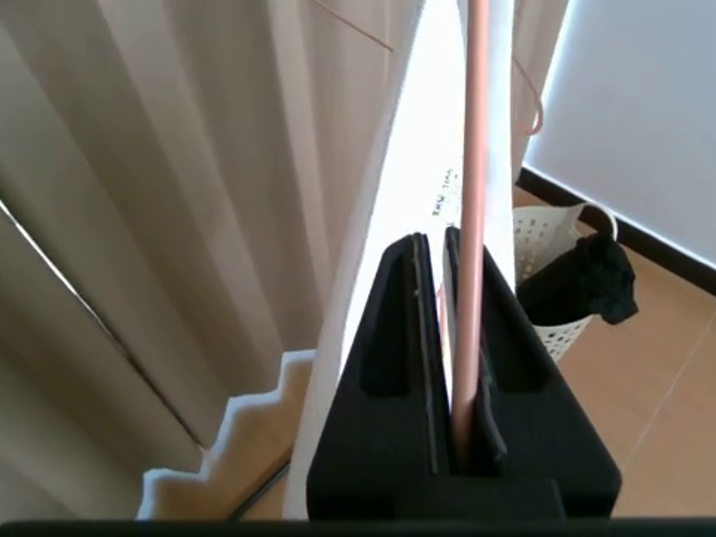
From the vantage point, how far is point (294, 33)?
0.726 metres

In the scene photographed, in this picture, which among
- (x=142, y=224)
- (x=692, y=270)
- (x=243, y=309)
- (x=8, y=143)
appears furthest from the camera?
(x=692, y=270)

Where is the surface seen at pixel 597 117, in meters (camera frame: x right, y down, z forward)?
(0.719, -0.457, 1.399)

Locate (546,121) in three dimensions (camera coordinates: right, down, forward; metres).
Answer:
(0.620, -0.484, 1.544)

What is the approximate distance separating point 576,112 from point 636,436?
946mm

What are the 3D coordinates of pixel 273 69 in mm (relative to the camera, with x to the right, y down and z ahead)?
(-126, -302, 745)

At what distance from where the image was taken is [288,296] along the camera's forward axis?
1.122 meters

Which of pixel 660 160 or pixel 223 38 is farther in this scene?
pixel 660 160

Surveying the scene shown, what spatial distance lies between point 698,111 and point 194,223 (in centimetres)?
124.6

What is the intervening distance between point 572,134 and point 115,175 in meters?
1.326

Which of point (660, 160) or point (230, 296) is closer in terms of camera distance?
point (230, 296)

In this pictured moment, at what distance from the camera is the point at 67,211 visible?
68.4 centimetres

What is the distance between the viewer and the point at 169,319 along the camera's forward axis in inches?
36.22

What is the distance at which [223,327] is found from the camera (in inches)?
40.73

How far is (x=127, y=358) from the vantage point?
2.973 feet

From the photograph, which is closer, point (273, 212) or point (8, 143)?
point (8, 143)

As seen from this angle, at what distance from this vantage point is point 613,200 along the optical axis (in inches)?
60.19

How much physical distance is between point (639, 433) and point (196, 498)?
1.091m

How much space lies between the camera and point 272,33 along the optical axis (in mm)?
707

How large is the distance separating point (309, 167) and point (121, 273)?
367mm

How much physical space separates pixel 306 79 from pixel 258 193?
0.703 ft

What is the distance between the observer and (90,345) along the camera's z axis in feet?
2.736

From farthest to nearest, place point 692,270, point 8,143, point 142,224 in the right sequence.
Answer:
point 692,270 > point 142,224 > point 8,143
